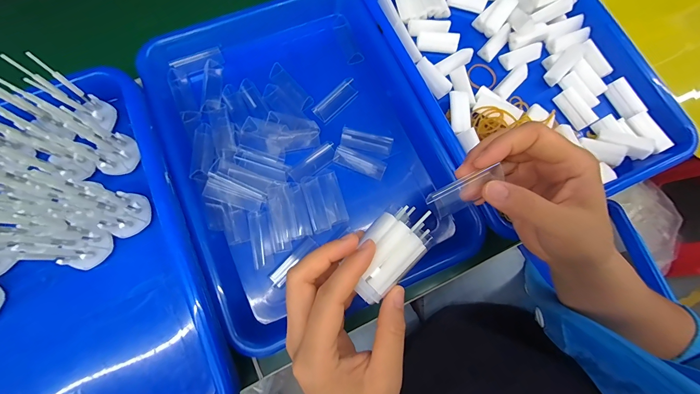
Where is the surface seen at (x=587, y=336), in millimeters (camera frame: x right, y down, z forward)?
(187, 110, 233)

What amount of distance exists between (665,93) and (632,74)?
1.44 inches

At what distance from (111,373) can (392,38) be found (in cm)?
40.0

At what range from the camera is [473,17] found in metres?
0.353

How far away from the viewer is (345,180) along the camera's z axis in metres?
0.303

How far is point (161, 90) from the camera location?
30.6 cm

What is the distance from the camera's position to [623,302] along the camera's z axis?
0.766 feet

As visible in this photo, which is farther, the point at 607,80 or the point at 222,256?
the point at 607,80

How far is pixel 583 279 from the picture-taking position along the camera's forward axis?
22.8 centimetres

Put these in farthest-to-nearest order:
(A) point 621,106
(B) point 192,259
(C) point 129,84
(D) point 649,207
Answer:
1. (D) point 649,207
2. (A) point 621,106
3. (C) point 129,84
4. (B) point 192,259

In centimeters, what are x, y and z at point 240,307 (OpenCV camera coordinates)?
(-9.7, 9.8, 26.2)

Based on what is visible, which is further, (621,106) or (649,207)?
(649,207)

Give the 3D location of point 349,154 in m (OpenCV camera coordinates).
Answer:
(0.000, -0.045, 0.311)

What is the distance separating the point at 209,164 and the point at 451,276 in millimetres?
260

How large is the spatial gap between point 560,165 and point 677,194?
151.6 cm

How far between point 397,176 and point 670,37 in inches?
22.38

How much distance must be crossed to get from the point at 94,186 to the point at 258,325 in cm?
19.5

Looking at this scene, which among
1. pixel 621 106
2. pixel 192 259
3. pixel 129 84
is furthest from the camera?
pixel 621 106

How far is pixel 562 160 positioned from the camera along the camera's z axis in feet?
0.637

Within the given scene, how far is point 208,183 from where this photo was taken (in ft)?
0.909

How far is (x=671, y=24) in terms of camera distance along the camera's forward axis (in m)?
0.476

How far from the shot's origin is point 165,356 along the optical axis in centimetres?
24.2

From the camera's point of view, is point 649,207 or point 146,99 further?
point 649,207
